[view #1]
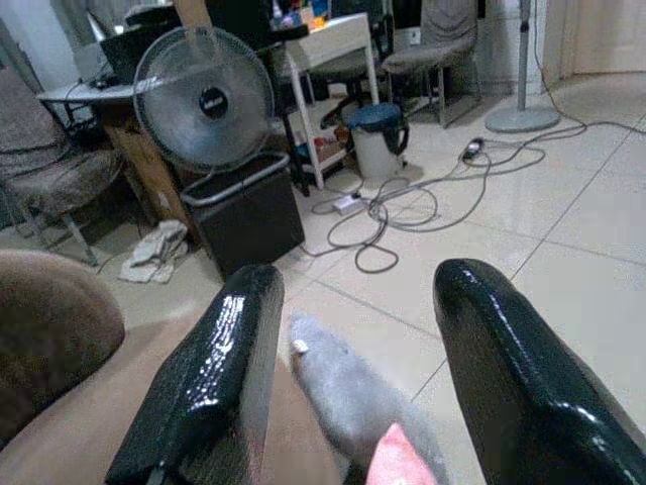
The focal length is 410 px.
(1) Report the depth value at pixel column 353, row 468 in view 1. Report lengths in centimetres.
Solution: 57.3 cm
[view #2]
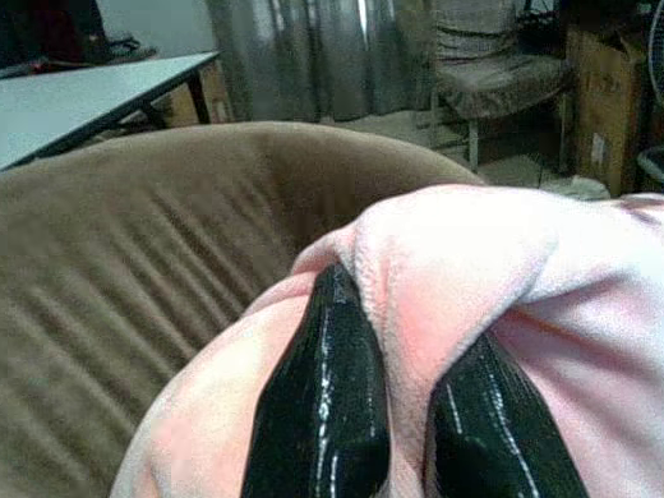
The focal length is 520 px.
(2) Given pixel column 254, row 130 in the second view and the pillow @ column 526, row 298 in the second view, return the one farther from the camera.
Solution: pixel column 254, row 130 in the second view
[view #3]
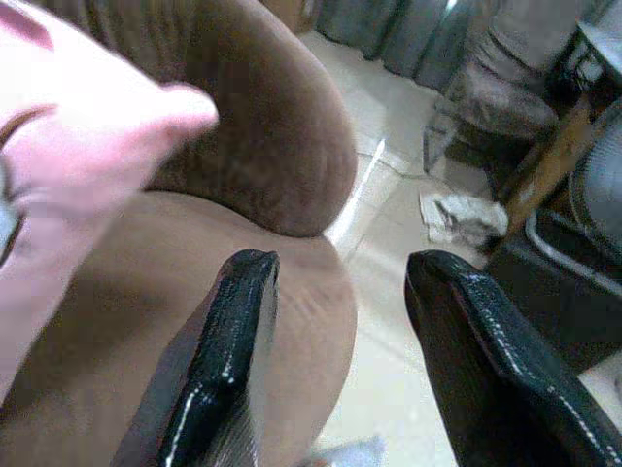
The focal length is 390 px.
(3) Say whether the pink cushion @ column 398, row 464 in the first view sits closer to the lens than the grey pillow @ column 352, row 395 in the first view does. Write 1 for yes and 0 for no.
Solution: 1
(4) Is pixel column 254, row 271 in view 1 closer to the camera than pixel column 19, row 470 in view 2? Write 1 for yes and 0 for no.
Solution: 1
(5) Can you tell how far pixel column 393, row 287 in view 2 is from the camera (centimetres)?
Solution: 7.8 cm
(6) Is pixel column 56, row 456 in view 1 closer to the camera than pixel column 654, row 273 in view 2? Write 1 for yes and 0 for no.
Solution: 0
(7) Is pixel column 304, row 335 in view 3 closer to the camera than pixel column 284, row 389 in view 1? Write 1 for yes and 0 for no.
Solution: 1
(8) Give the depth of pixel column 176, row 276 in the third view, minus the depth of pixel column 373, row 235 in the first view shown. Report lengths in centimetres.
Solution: -100.6 cm
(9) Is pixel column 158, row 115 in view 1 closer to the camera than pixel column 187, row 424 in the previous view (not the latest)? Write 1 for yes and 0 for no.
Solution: 0
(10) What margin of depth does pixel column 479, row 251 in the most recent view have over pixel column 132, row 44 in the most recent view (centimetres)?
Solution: 85.2 cm
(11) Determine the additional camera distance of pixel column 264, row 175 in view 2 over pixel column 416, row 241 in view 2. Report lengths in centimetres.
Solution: 58.1 cm
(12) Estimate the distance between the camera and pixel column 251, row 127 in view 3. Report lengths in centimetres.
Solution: 61.9 cm
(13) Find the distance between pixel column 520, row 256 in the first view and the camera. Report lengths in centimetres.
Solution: 128.7 cm
